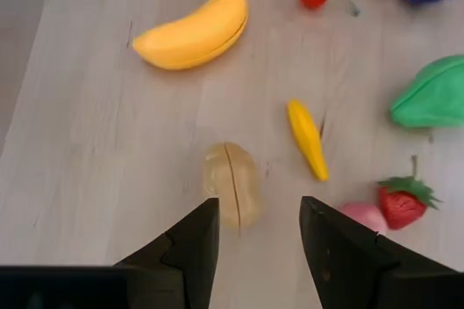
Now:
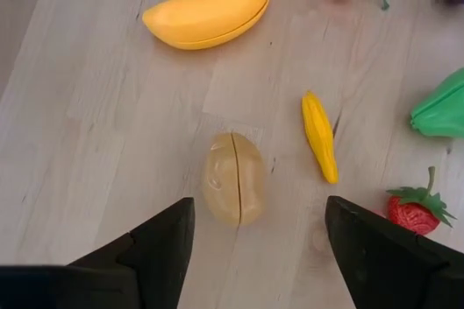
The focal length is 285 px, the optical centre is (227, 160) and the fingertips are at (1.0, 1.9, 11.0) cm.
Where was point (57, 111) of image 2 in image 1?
[60, 139]
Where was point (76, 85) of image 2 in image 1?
[76, 113]
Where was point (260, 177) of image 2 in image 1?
[254, 181]
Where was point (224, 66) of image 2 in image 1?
[212, 81]
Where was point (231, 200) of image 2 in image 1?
[229, 206]
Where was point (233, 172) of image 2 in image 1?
[228, 178]
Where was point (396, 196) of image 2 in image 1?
[384, 186]
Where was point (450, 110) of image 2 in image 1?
[424, 102]
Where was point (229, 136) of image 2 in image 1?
[222, 146]
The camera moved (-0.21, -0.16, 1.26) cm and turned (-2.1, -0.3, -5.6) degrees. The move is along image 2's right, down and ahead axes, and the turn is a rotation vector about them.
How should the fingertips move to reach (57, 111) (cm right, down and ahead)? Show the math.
Match in image 1: (60, 139)
Lens distortion: small
Without the rotation = (60, 139) rotated by (2.1, 0.3, 5.6) degrees = (65, 112)
Disparity in x = 65 - 57 = 8 px, too small to triangulate
Depth by eye ≈ 19.3 cm
Right of the camera = (x - centre x) · depth / focal length = (57 - 227) · 19.3 / 285 = -11.5 cm
Down from the camera = (y - centre y) · depth / focal length = (111 - 160) · 19.3 / 285 = -3.3 cm
From the fingertips = (right, down, depth) - fingertips = (-11.5, -3.3, 19.3) - (1.0, 1.9, 11.0) = (-12.5, -5.2, 8.3) cm
Is that point where the fingertips would close? no
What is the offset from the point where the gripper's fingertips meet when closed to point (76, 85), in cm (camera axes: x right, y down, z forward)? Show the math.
Match in image 1: (76, 113)
Lens distortion: small
Without the rotation = (76, 113) rotated by (2.1, 0.3, 5.6) degrees = (83, 88)
Disparity in x = 83 - 76 = 7 px, too small to triangulate
Depth by eye ≈ 19.5 cm
Right of the camera = (x - centre x) · depth / focal length = (76 - 227) · 19.5 / 285 = -10.3 cm
Down from the camera = (y - centre y) · depth / focal length = (85 - 160) · 19.5 / 285 = -5.1 cm
From the fingertips = (right, down, depth) - fingertips = (-10.3, -5.1, 19.5) - (1.0, 1.9, 11.0) = (-11.3, -7.0, 8.5) cm
Is that point where the fingertips would close? no
